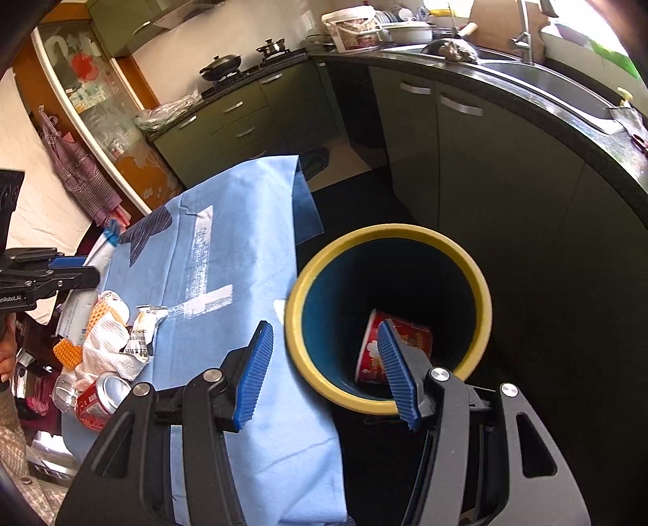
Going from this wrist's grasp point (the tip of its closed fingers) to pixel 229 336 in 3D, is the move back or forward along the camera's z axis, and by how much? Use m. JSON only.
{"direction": "forward", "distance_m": 0.110}

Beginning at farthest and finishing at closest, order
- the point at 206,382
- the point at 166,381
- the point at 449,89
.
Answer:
1. the point at 449,89
2. the point at 166,381
3. the point at 206,382

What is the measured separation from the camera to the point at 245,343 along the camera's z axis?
0.228 metres

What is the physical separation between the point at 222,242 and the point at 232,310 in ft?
0.388

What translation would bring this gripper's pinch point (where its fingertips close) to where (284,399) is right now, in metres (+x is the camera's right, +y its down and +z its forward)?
(-0.036, 0.089, 0.082)

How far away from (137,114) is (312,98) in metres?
1.305

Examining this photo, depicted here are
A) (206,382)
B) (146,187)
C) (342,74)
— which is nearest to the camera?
(206,382)

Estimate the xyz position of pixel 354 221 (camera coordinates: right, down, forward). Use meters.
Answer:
(0.163, -0.227, 1.234)

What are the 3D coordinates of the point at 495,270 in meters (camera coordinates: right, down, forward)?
(0.463, 0.010, 0.550)

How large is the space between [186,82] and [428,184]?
209.0 centimetres

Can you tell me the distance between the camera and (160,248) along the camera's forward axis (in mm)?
392

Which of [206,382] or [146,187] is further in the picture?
[146,187]

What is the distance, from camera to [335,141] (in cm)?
177.0

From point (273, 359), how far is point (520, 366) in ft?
2.330

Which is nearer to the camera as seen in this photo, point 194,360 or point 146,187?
point 194,360

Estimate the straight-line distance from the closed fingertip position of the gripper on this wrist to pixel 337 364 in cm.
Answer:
24.1

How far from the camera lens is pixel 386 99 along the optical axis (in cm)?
71.4

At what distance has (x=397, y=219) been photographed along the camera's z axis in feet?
3.749

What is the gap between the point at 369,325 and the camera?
14.49 inches

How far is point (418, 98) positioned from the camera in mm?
526

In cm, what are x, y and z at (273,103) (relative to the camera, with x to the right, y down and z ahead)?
(-32.7, -112.5, 142.7)

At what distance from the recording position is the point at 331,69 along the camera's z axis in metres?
1.028

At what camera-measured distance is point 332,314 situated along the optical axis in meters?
0.366

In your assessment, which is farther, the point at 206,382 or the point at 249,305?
the point at 249,305

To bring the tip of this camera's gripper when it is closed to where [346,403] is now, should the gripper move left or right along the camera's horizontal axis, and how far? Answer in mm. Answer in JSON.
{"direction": "right", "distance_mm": 22}

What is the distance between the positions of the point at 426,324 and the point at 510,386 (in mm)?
344

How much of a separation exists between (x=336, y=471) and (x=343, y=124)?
1794mm
